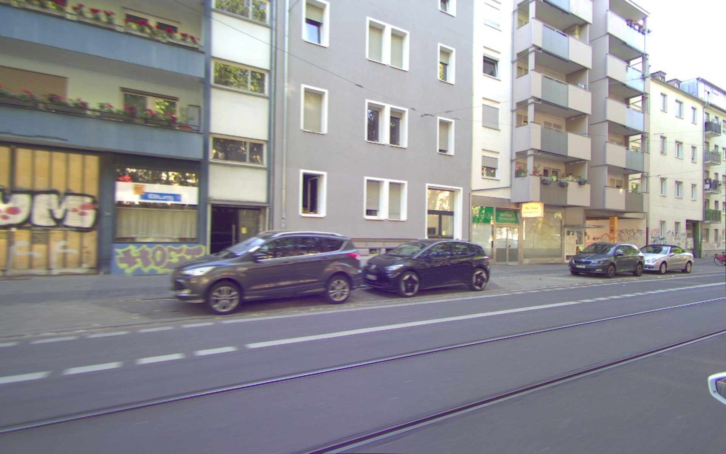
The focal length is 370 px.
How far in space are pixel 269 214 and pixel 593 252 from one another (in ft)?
45.3

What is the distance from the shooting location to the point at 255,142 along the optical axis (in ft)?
51.9

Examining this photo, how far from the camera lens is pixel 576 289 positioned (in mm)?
11335

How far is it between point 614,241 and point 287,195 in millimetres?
29741

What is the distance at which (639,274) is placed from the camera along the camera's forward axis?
16.7 m

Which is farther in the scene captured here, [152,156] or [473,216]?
[473,216]

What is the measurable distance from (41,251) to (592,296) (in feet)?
52.0

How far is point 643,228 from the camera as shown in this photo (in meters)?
30.1

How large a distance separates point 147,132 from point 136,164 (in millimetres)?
1118

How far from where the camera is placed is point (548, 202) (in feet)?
78.2

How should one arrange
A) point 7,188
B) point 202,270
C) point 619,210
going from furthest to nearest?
point 619,210 → point 7,188 → point 202,270

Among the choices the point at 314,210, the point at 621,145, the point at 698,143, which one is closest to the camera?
the point at 314,210

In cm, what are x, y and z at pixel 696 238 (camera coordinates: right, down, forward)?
(3148, 76, 3546)

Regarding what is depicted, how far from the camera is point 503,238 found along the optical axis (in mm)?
21652

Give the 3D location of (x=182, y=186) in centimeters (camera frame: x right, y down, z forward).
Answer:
(-642, -147, 1304)

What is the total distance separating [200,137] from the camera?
1329 centimetres

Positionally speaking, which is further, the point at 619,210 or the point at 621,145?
the point at 619,210

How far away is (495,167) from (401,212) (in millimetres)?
7326

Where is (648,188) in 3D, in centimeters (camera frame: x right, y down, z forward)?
(2305, -326, 3037)

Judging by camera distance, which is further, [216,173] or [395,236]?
[395,236]

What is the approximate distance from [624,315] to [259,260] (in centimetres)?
739

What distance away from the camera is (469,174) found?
20.1 m

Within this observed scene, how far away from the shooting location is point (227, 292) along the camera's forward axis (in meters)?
7.84
